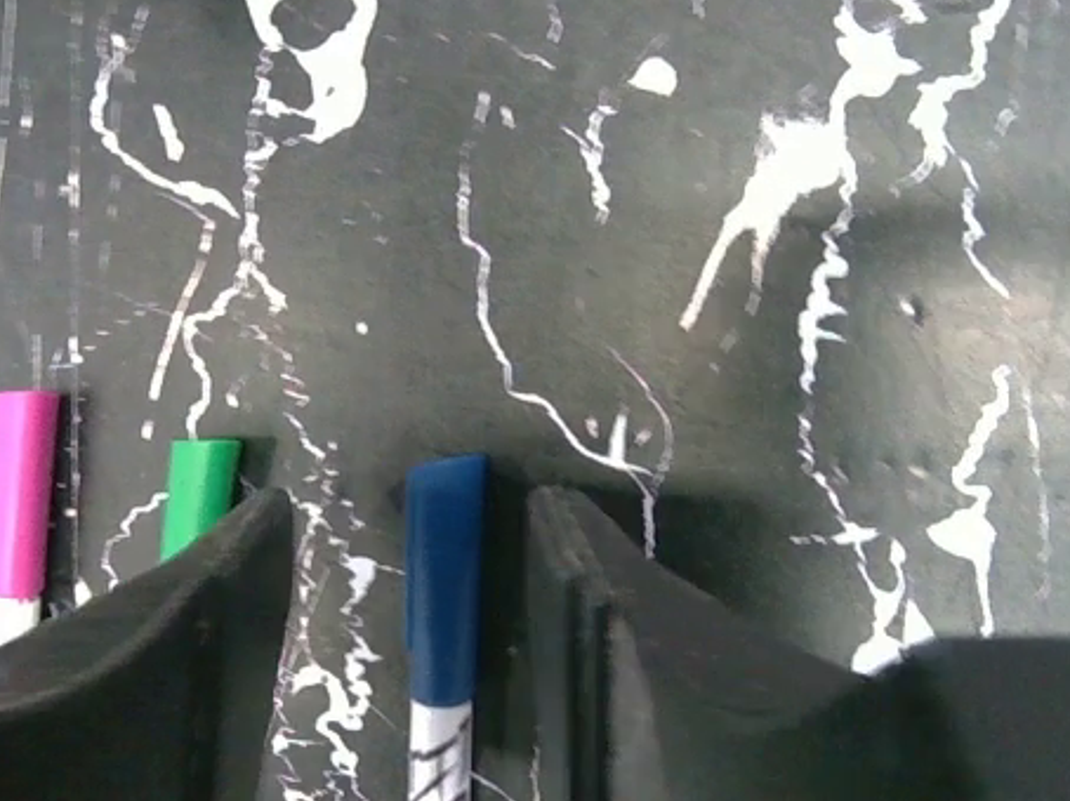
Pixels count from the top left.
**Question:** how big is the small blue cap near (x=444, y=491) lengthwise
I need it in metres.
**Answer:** 0.04 m

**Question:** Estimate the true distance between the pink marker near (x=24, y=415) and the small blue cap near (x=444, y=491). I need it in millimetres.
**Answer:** 87 mm

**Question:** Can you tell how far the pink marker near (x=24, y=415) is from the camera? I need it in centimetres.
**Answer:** 18 cm

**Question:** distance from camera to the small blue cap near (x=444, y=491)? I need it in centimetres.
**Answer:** 15 cm

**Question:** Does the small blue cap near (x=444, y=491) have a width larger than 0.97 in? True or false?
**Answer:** false

